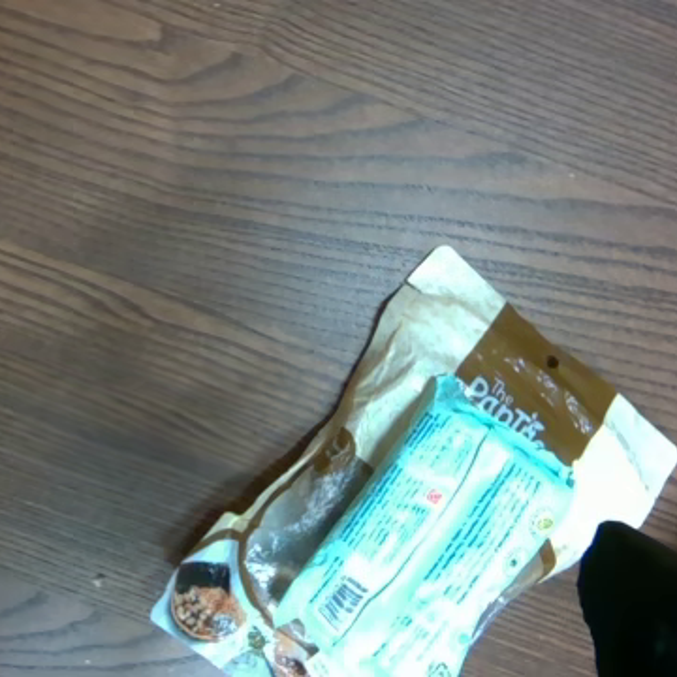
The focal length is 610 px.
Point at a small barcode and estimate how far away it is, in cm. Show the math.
Location: (343, 602)
Opposite edges: (328, 623), (357, 584)
Span in pixels = √((357 − 328)² + (623 − 584)²) = 49 px
Actual span ≈ 2.1 cm
Distance from the camera = focal length × actual span / span in pixels = 610 × 2.1 / 49 = 26.1 cm
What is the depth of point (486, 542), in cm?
25.0
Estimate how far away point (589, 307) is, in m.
0.301
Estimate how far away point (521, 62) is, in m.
0.294
